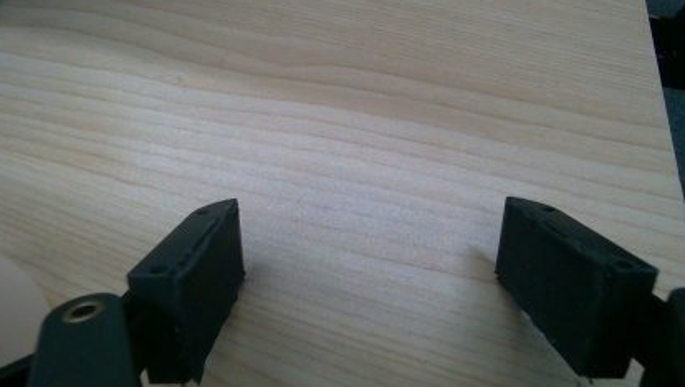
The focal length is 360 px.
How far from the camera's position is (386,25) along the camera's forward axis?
15.9cm

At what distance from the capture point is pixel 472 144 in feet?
0.416

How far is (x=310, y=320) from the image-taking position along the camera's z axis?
9.8 centimetres

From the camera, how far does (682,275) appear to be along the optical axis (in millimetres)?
104

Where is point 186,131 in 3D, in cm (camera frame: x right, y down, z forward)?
(-5.7, -2.2, 13.0)

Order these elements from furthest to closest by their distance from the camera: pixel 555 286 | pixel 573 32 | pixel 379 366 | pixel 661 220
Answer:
pixel 573 32, pixel 661 220, pixel 379 366, pixel 555 286

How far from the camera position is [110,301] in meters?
0.057

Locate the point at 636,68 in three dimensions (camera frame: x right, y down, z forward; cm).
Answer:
(12.0, -5.1, 14.6)

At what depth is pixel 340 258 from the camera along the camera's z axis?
4.18 inches

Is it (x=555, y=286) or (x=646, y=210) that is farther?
(x=646, y=210)

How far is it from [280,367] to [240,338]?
0.043 feet

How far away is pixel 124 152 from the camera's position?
12.5 centimetres

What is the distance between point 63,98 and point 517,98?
17.5cm

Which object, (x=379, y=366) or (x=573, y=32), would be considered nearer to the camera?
(x=379, y=366)

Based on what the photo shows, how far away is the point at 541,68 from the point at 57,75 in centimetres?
19.7

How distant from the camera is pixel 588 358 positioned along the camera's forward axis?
0.063 metres

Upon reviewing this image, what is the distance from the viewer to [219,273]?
2.88 inches

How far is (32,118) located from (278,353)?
12.7 cm

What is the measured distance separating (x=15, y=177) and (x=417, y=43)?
158 millimetres

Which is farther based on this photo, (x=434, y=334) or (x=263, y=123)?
(x=263, y=123)

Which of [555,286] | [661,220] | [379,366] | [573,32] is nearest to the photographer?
[555,286]

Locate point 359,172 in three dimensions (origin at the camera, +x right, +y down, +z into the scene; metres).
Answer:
(0.006, -0.007, 0.121)

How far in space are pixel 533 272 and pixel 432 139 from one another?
63 millimetres
